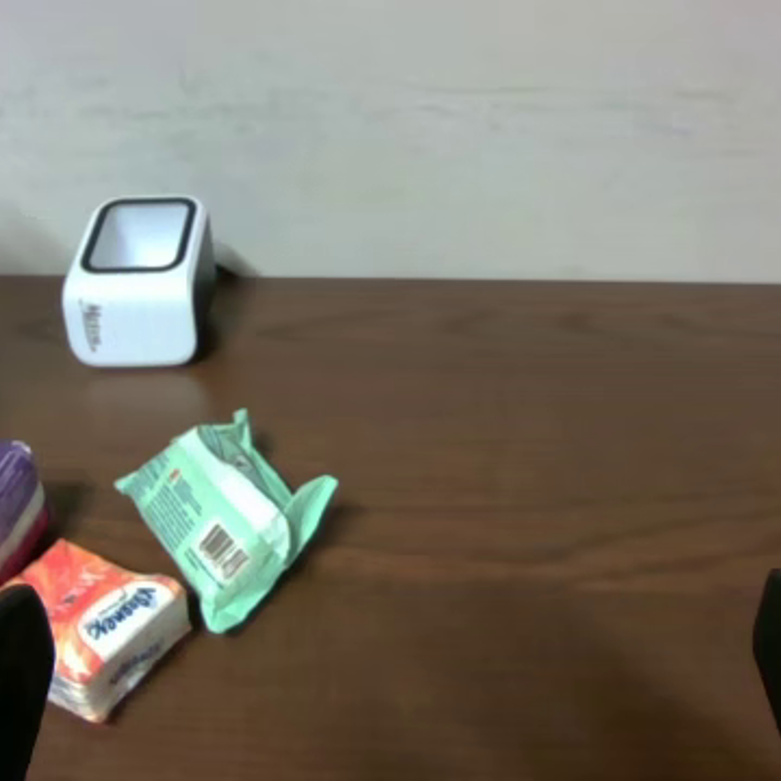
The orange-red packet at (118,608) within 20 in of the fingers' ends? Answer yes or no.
yes
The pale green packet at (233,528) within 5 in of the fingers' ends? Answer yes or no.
no
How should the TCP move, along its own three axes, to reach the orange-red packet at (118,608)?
left by 4.0 in, then down by 4.5 in, then forward by 5.2 in
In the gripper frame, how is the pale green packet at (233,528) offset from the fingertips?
left by 2.7 in, then down by 4.4 in, then forward by 7.1 in
